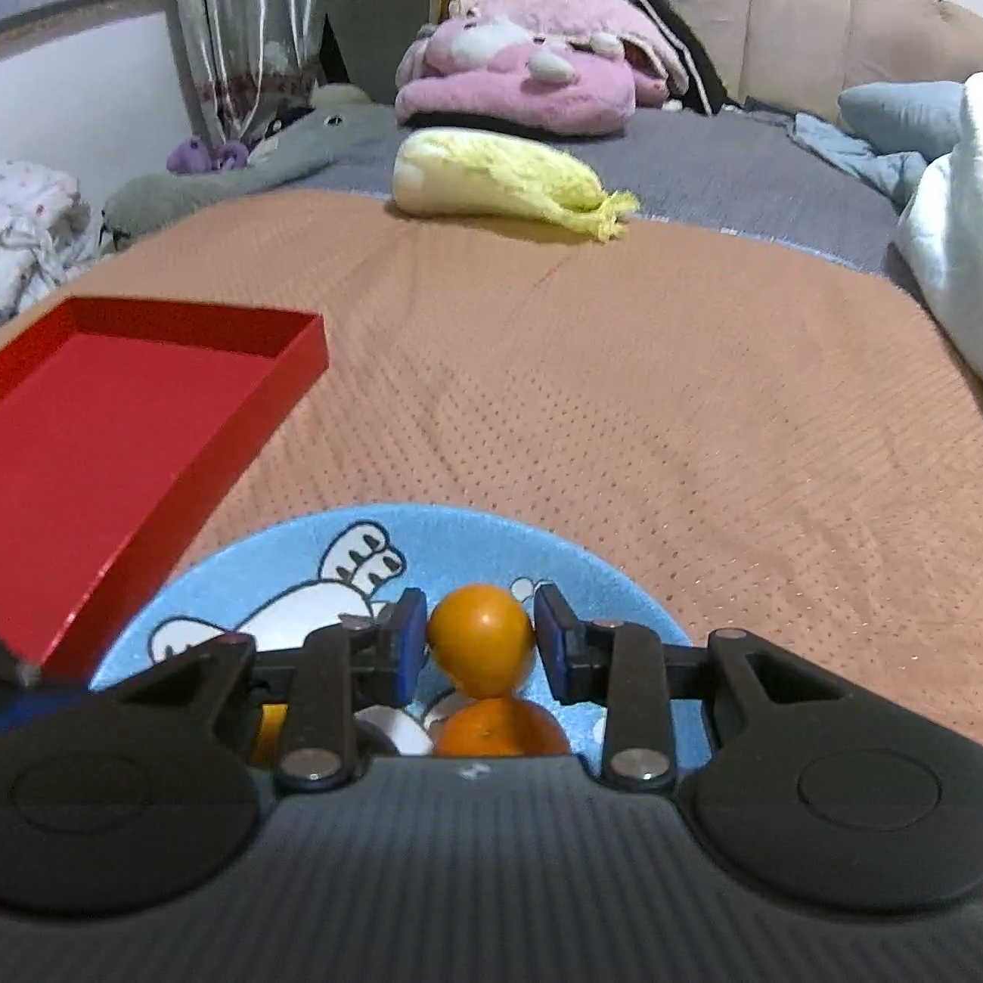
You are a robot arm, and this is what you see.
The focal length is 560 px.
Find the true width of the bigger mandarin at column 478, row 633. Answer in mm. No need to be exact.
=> Approx. 25 mm.
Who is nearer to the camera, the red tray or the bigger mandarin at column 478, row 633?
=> The bigger mandarin.
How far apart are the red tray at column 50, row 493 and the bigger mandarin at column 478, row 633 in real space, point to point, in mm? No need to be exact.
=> Approx. 248 mm.
